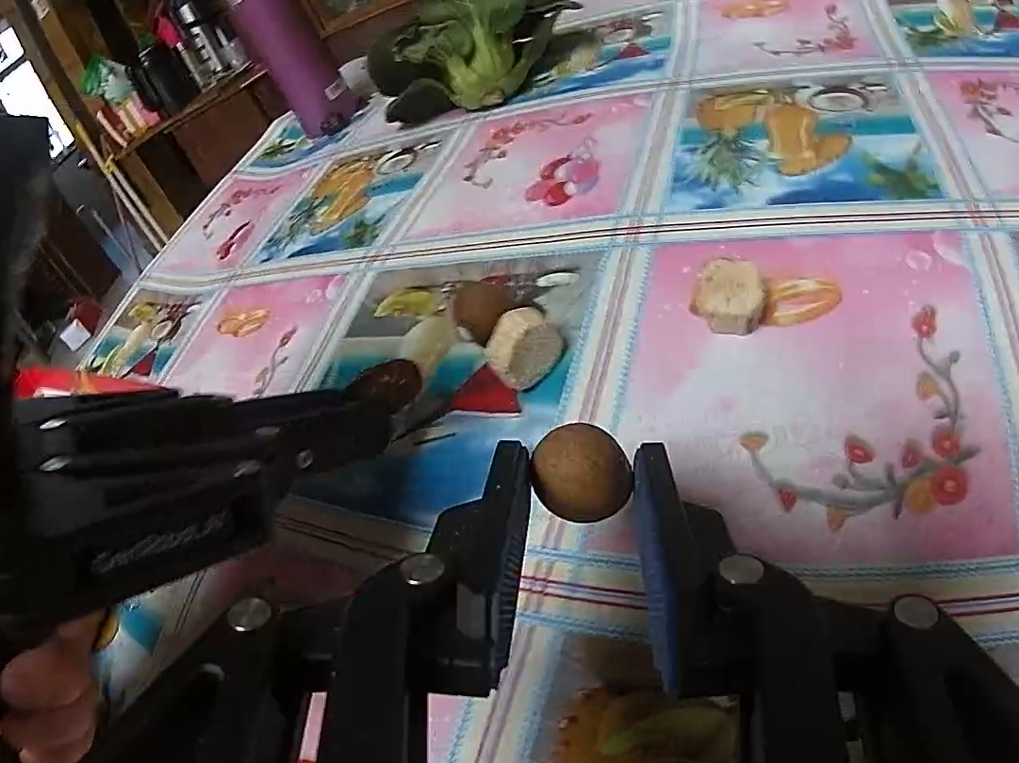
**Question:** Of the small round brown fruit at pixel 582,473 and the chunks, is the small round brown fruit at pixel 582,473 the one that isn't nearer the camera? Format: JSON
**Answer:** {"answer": "no"}

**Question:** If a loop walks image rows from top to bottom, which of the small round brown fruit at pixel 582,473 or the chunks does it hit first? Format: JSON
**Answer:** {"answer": "the chunks"}

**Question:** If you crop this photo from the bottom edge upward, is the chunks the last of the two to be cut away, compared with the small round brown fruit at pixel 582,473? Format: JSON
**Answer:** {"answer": "yes"}

